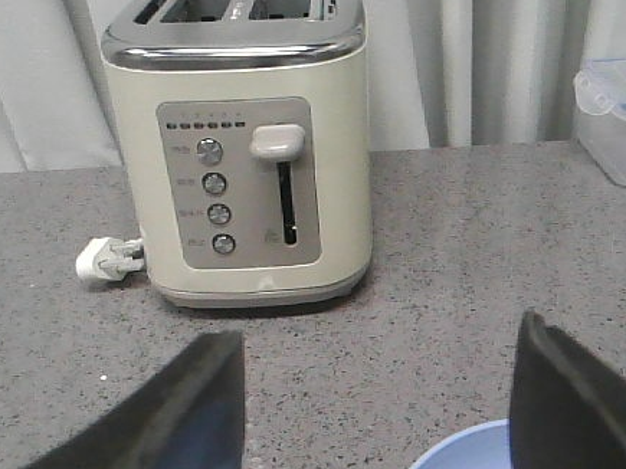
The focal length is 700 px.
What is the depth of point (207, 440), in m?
0.09
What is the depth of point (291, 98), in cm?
38.3
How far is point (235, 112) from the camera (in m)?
0.38
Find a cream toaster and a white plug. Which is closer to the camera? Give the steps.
Cream toaster: pixel (238, 75), depth: about 37.4 cm
White plug: pixel (107, 259), depth: about 48.7 cm
Comparison: 37.4 < 48.7
Answer: cream toaster
